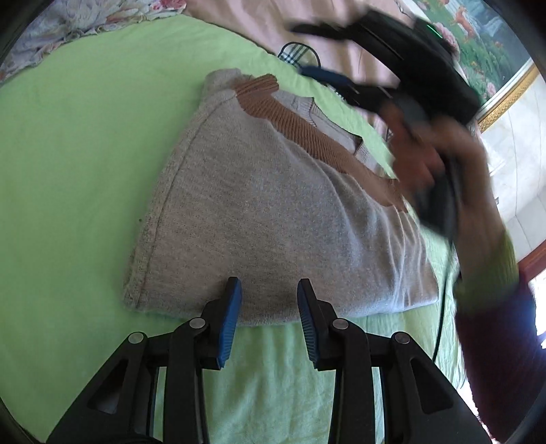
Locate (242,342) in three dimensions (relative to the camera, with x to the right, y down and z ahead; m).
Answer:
(-0.018, 0.071, 0.118)

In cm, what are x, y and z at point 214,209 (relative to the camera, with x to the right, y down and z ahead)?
(-3.5, -1.2, 12.5)

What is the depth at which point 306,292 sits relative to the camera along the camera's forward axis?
4.15 inches

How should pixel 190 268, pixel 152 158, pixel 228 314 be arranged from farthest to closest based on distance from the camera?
pixel 152 158, pixel 190 268, pixel 228 314

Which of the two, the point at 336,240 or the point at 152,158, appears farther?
the point at 336,240

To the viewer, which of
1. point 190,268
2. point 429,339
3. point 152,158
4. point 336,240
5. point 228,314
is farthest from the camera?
point 429,339

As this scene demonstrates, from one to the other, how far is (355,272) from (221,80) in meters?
0.25

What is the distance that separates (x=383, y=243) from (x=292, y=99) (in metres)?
0.25

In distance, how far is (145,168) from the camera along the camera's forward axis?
0.416ft

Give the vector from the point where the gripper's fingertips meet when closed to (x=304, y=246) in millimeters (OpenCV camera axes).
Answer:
(25, -22, 26)

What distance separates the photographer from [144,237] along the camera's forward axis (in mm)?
95

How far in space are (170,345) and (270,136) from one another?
176 mm

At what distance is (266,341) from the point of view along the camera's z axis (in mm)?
127

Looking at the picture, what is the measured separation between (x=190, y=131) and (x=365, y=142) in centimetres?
46.1

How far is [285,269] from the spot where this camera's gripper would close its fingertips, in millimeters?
15

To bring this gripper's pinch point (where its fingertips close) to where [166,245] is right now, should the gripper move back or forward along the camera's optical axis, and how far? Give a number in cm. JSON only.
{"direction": "back", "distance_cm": 2.9}

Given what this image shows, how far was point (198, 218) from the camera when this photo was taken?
118 mm

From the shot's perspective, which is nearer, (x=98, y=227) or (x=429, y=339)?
(x=98, y=227)

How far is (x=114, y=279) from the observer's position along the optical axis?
0.300 feet

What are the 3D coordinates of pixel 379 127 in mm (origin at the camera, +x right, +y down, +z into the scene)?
(325, -303, 515)

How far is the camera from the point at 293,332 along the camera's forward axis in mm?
141

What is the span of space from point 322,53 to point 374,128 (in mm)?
281

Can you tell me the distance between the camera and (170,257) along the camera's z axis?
101 mm

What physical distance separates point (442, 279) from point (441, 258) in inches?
4.26

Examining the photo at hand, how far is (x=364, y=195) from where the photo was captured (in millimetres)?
240

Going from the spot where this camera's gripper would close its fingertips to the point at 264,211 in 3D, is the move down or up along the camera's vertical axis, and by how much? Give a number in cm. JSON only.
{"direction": "up", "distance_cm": 4.7}

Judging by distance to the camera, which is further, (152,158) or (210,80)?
(210,80)
